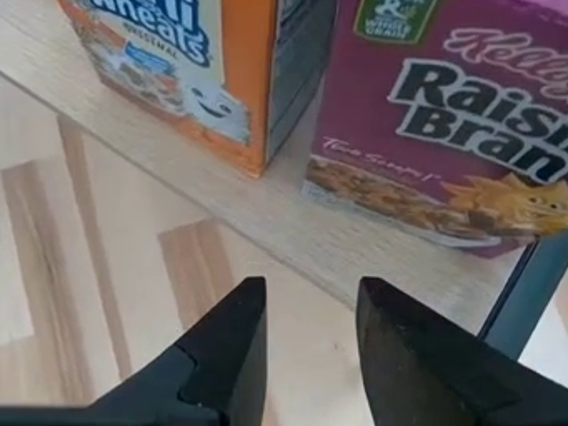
Roughly how far is pixel (65, 132) from pixel (229, 140) in the actual scene? approximately 22.0 cm
Measured from the camera, is pixel (465, 197) farther than pixel (303, 197)? nope
How much is the distance from pixel (465, 197) to pixel (264, 153)? approximately 6.2 cm
Could you figure out which of pixel (65, 132) and pixel (525, 212) is farther away? pixel (65, 132)
